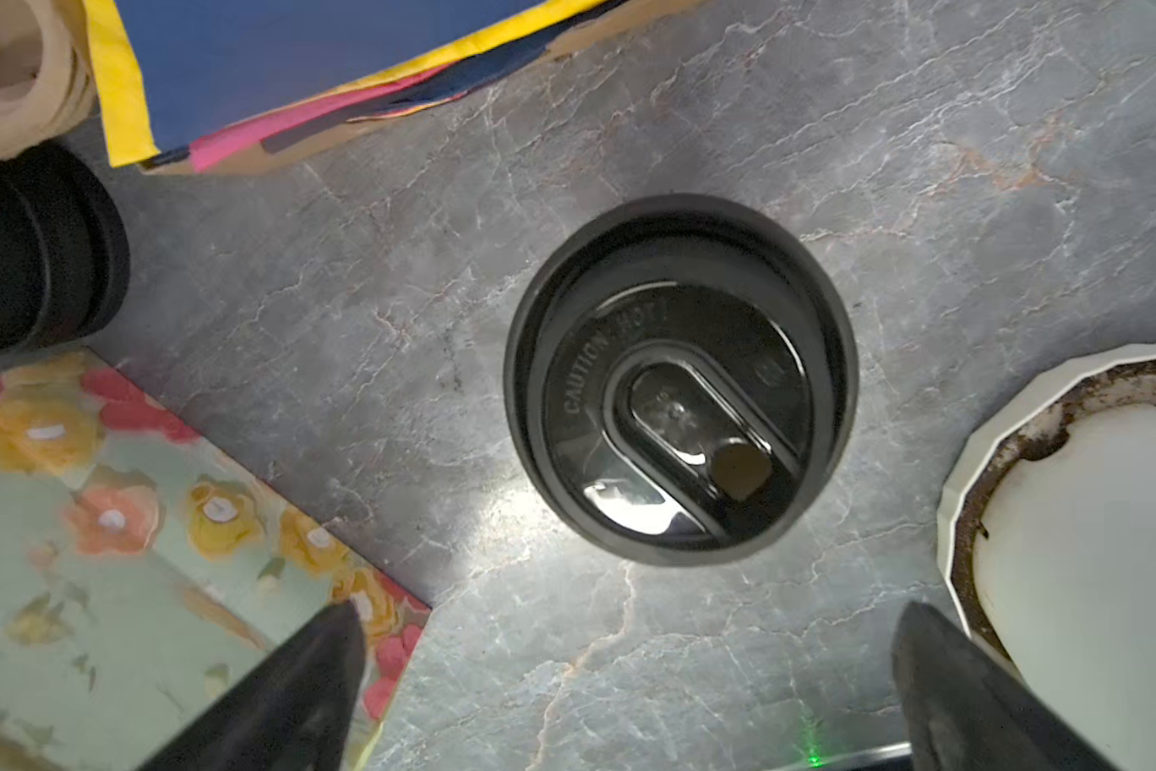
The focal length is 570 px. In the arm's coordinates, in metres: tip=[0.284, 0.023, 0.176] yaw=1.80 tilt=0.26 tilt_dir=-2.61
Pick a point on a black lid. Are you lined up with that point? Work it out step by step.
Black lid: at (681, 382)
Where the gripper would land: (633, 499)
Error right in the image ≈ 0.011 m
Error up in the image ≈ 0.027 m
Image right, in the arm's axes = (cos(yaw), sin(yaw)) = (cos(1.80), sin(1.80)) = (-0.227, 0.974)
Image up, in the arm's axes = (-sin(yaw), cos(yaw)) = (-0.974, -0.227)
Move = error right · image right + error up · image up = 0.011 · (-0.227, 0.974) + 0.027 · (-0.974, -0.227) = (-0.029, 0.005) m
Goal = tip + move = (0.284, 0.023) + (-0.029, 0.005) = (0.255, 0.028) m
Length of the move = √((-0.029)² + 0.005²) = 0.029 m
Lined up (within 0.02 m)? 0.029 ≥ 0.02, so no
